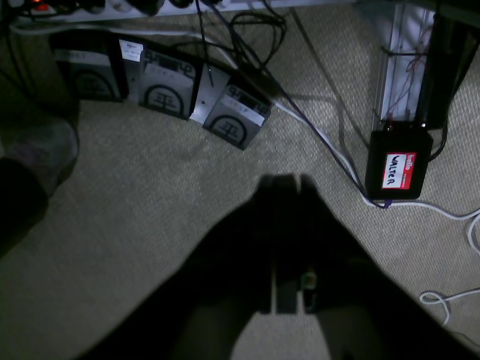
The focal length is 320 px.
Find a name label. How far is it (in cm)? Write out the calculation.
Location: (399, 170)
Opposite edges: (394, 189), (402, 152)
Size in the image = √((402 − 394)² + (189 − 152)²) = 38 px
Real size ≈ 7.0 cm
Distance from the camera = focal length × real size / size in the image = 320 × 7.0 / 38 = 58.9 cm
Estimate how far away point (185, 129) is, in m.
0.647
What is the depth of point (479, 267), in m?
0.866
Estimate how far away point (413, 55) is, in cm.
50.0
